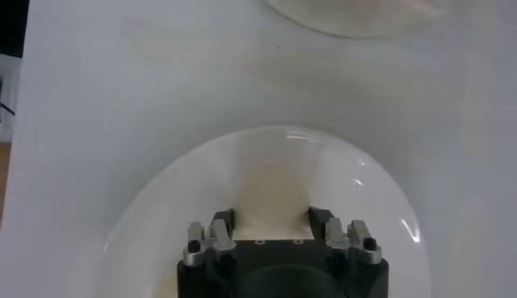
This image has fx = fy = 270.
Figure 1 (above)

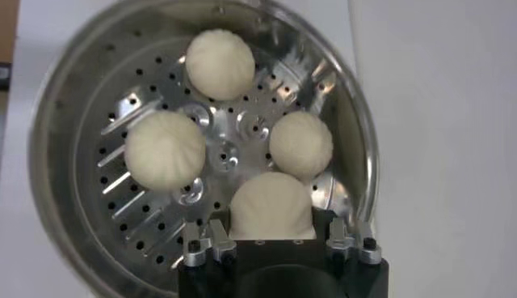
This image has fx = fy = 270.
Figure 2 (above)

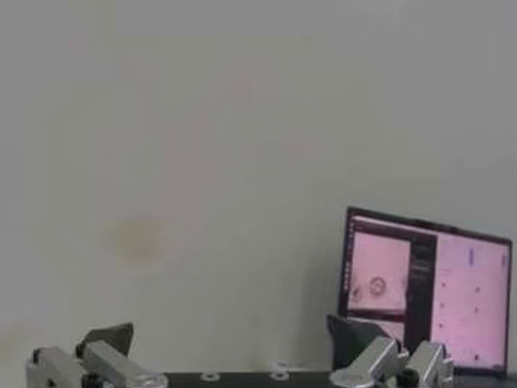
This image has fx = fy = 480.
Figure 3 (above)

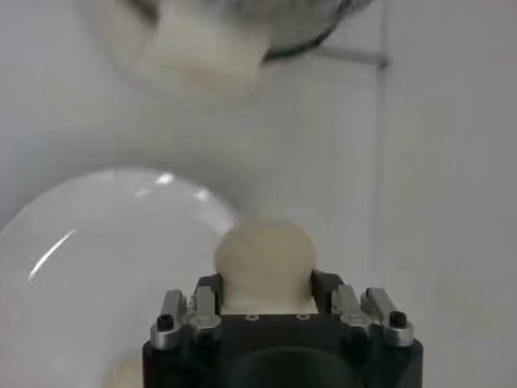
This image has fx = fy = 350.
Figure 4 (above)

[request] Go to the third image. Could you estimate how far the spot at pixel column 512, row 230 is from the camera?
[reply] 38.7 in or so.
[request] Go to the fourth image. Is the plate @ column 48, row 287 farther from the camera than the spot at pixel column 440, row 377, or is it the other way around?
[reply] Probably the spot at pixel column 440, row 377.
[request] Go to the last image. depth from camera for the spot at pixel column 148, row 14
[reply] Its depth is about 11.1 in.
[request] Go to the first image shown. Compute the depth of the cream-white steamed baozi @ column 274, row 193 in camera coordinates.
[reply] That's 9.4 in.
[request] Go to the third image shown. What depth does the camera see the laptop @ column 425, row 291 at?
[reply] Depth: 31.5 in.
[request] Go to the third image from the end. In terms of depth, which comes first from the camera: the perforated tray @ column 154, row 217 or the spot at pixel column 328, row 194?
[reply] Looks like the perforated tray @ column 154, row 217.
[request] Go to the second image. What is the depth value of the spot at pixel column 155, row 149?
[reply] About 8.9 in.
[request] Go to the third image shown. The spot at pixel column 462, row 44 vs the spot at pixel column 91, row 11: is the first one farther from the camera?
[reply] Yes
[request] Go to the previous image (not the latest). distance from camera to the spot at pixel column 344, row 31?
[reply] Estimated at 33.2 in.
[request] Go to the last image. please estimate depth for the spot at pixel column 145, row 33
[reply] The camera is 11.7 in from the spot at pixel column 145, row 33.
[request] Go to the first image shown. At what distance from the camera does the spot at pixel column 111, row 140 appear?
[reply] 9.2 in.
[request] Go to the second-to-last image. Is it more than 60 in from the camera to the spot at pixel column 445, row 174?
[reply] No
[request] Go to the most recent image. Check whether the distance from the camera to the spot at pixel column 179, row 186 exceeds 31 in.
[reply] No
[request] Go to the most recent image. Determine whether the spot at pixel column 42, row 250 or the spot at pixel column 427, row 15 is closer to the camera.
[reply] The spot at pixel column 42, row 250, by the look of it.
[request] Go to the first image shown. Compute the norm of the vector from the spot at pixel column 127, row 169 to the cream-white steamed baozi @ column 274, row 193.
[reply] Somewhere around 5.2 in.
